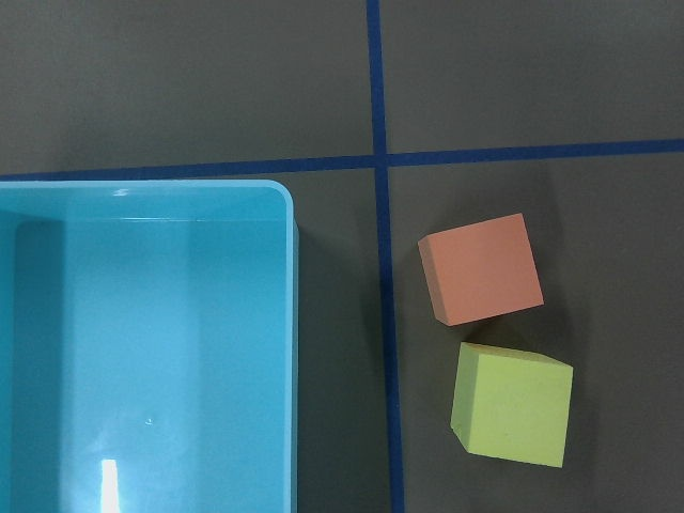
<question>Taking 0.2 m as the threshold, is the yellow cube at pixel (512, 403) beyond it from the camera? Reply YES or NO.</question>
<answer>YES</answer>
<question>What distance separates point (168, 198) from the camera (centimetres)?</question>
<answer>31.4 cm</answer>
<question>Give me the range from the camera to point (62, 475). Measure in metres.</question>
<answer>0.378 m</answer>
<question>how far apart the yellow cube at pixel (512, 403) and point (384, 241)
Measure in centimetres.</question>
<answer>14.6 cm</answer>
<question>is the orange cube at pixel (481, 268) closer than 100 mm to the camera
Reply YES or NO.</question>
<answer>NO</answer>
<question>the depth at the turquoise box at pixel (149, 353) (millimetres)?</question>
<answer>381 mm</answer>
